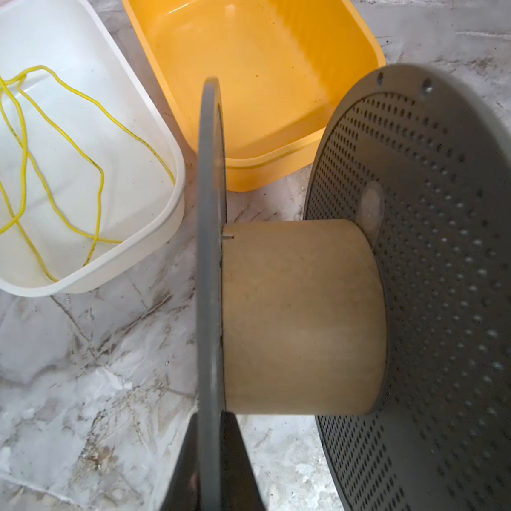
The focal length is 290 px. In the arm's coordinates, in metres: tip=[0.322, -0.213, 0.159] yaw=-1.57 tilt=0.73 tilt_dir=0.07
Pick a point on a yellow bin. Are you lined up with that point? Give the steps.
Yellow bin: at (287, 54)
Where the gripper would land if lowered straight down: (225, 386)
Gap right in the picture ≈ 0.068 m
Gap up in the picture ≈ 0.301 m
Picture right, in the arm's axes = (cos(yaw), sin(yaw)) = (cos(-1.57), sin(-1.57)) = (0.001, -1.000)
Picture up, in the arm's axes = (-sin(yaw), cos(yaw)) = (1.000, 0.001)
Move = gap right × picture right + gap up × picture up = 0.068 × (0.001, -1.000) + 0.301 × (1.000, 0.001) = (0.301, -0.068) m
Goal = tip + move = (0.322, -0.213) + (0.301, -0.068) = (0.623, -0.281) m
Length of the move = √(0.301² + (-0.068)²) = 0.309 m
Lined up (within 0.02 m)? 0.309 ≥ 0.02, so no
